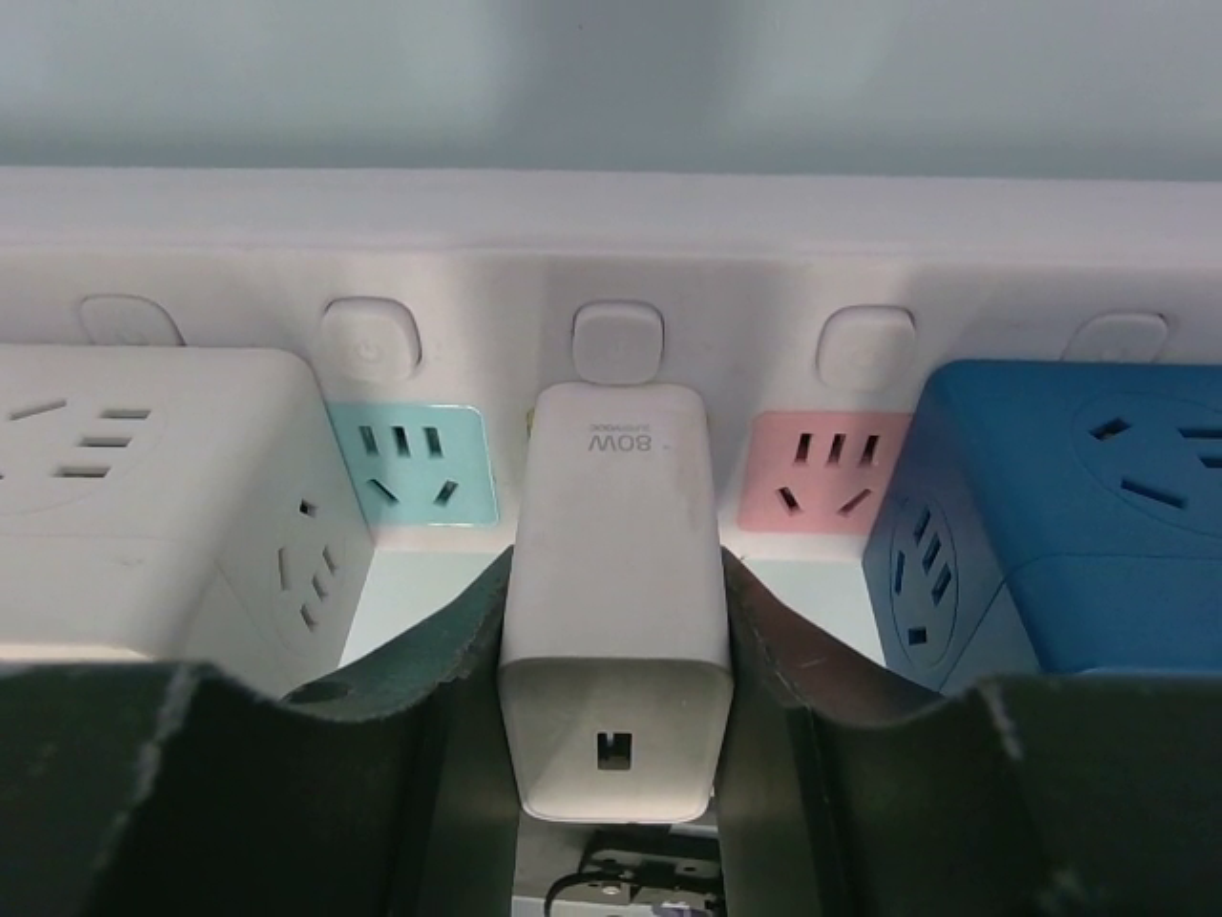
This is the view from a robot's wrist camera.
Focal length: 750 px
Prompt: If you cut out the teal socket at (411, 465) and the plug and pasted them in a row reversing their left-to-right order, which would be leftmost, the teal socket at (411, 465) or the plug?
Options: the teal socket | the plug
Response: the plug

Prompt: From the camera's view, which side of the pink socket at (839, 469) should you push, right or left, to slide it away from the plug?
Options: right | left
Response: left

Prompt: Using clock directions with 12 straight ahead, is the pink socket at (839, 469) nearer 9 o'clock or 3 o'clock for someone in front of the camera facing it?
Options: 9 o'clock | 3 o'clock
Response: 9 o'clock

